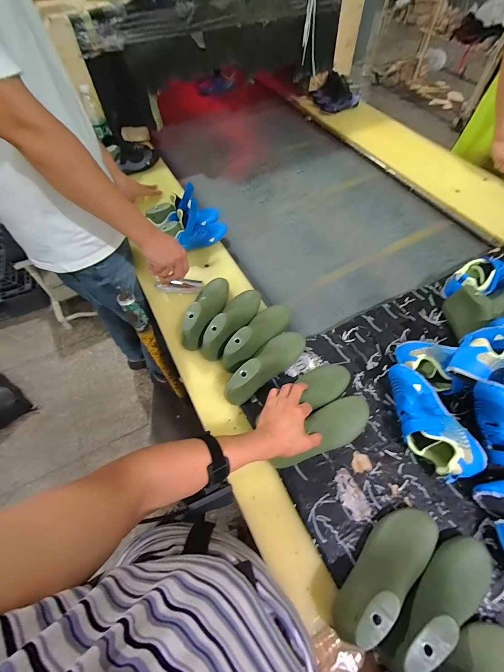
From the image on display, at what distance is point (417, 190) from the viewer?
105.9cm

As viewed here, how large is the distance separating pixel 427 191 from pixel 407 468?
0.967 metres

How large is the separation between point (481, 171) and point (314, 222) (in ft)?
2.172

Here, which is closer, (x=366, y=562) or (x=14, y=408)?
(x=366, y=562)

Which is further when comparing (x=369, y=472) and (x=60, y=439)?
(x=60, y=439)

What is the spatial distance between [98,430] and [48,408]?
22.5 cm

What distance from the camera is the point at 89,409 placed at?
1291 mm

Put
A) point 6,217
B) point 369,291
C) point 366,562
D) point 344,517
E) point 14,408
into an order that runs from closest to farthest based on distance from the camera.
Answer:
point 366,562, point 344,517, point 6,217, point 369,291, point 14,408

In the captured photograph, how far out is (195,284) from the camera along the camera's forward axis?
79.2cm

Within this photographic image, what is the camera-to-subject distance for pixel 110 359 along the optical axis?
4.554 ft

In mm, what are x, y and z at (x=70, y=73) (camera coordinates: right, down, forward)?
(-597, -863, 972)

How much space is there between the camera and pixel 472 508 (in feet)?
1.656

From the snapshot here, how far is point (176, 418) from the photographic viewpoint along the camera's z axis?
1.274m

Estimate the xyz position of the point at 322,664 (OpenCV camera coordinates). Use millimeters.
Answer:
(101, 472, 426)

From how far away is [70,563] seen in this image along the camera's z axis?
197 millimetres

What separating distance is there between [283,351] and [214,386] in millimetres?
171

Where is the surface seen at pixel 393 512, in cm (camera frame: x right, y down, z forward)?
(23.6, 29.5, 49.5)

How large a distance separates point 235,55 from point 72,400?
1.575 meters

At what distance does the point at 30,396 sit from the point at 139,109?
1.202m

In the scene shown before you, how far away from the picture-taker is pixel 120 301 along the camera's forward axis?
71.0 centimetres

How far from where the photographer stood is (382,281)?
86.6 centimetres

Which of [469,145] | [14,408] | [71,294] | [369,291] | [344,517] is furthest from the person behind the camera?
[71,294]

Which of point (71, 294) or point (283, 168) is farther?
point (71, 294)
